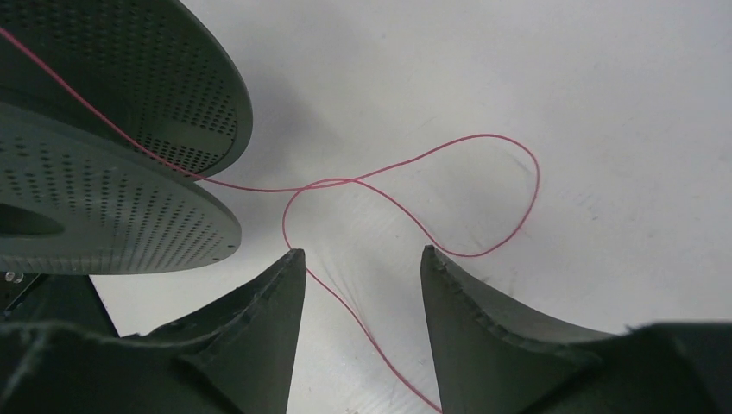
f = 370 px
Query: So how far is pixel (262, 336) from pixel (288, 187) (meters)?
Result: 0.194
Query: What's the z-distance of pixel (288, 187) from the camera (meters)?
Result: 0.272
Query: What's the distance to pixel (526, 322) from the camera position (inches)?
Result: 3.0
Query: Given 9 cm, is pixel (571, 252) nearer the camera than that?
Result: no
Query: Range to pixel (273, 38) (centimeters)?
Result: 30.5
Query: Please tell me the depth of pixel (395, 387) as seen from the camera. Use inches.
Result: 8.8
